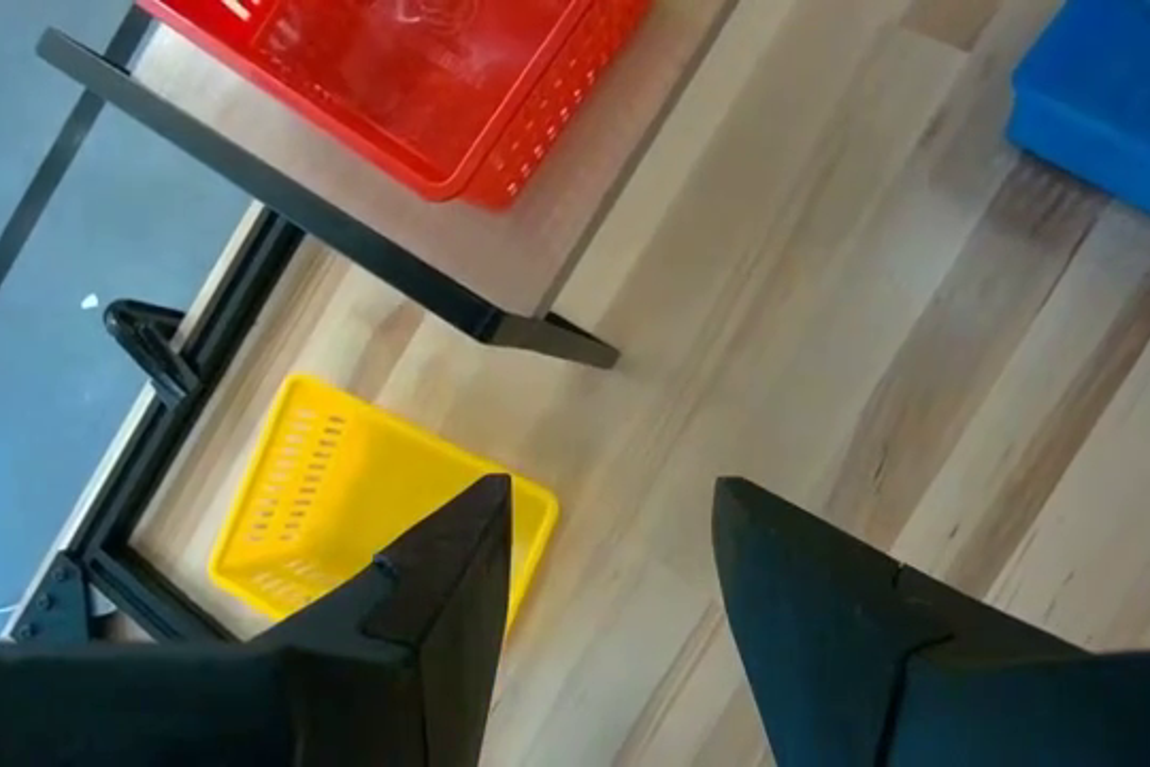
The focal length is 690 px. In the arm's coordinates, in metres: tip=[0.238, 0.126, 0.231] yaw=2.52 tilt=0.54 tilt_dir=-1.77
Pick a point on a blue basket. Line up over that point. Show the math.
Blue basket: at (1127, 73)
Where the gripper would land: (702, 492)
Error right in the picture ≈ 0.176 m
Error up in the picture ≈ 0.166 m
Picture right, in the arm's axes = (cos(yaw), sin(yaw)) = (cos(2.52), sin(2.52)) = (-0.813, 0.582)
Picture up, in the arm's axes = (-sin(yaw), cos(yaw)) = (-0.582, -0.813)
Move = error right × picture right + error up × picture up = 0.176 × (-0.813, 0.582) + 0.166 × (-0.582, -0.813) = (-0.240, -0.033) m
New position = tip + move = (0.238, 0.126) + (-0.240, -0.033) = (-0.002, 0.093) m
Distance to move = √((-0.240)² + (-0.033)²) = 0.242 m
Lined up before moving (within 0.02 m)? 0.242 ≥ 0.02, so no
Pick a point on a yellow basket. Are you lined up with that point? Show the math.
Yellow basket: at (352, 476)
Where the gripper would land: (702, 492)
Error right in the picture ≈ -0.195 m
Error up in the picture ≈ 0.010 m
Picture right, in the arm's axes = (cos(yaw), sin(yaw)) = (cos(2.52), sin(2.52)) = (-0.813, 0.582)
Picture up, in the arm's axes = (-sin(yaw), cos(yaw)) = (-0.582, -0.813)
Move = error right × picture right + error up × picture up = -0.195 × (-0.813, 0.582) + 0.010 × (-0.582, -0.813) = (0.153, -0.122) m
New position = tip + move = (0.238, 0.126) + (0.153, -0.122) = (0.391, 0.004) m
Distance to move = √(0.153² + (-0.122)²) = 0.196 m
Lined up (within 0.02 m)? 0.196 ≥ 0.02, so no
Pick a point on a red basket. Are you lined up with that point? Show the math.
Red basket: at (446, 84)
Where the gripper would land: (702, 492)
Error right in the picture ≈ -0.074 m
Error up in the picture ≈ 0.140 m
Picture right, in the arm's axes = (cos(yaw), sin(yaw)) = (cos(2.52), sin(2.52)) = (-0.813, 0.582)
Picture up, in the arm's axes = (-sin(yaw), cos(yaw)) = (-0.582, -0.813)
Move = error right × picture right + error up × picture up = -0.074 × (-0.813, 0.582) + 0.140 × (-0.582, -0.813) = (-0.021, -0.157) m
New position = tip + move = (0.238, 0.126) + (-0.021, -0.157) = (0.217, -0.031) m
Distance to move = √((-0.021)² + (-0.157)²) = 0.158 m
Lined up (within 0.02 m)? 0.158 ≥ 0.02, so no
